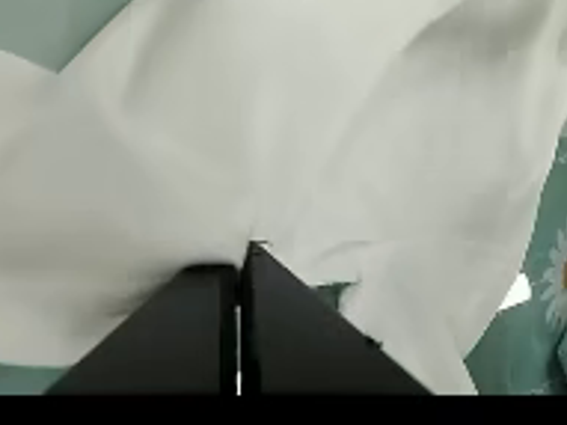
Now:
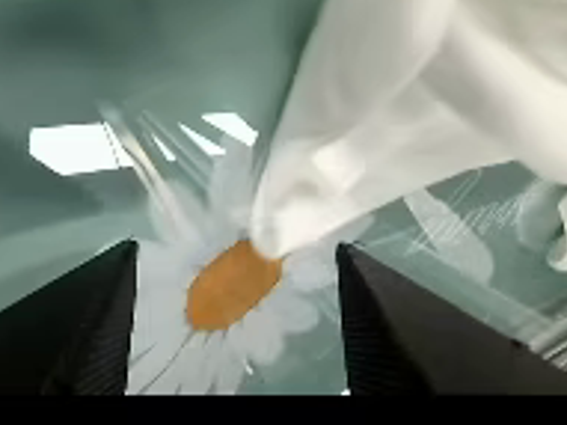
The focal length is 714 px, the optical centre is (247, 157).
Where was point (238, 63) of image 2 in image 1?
out of view
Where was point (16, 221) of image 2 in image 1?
out of view
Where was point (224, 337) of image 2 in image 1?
out of view
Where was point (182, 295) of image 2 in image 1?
out of view
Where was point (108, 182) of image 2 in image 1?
out of view
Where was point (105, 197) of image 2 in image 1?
out of view
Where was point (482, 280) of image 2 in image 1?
out of view
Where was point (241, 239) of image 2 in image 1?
out of view
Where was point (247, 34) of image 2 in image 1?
out of view
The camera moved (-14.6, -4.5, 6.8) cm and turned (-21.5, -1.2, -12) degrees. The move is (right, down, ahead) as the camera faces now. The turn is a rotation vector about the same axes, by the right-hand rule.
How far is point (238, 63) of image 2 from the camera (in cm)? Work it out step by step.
In image 1: out of view, so can't triangulate
Depth ≈ 17.3 cm
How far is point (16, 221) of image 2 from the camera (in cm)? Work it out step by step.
In image 1: out of view, so can't triangulate
Depth ≈ 15.7 cm
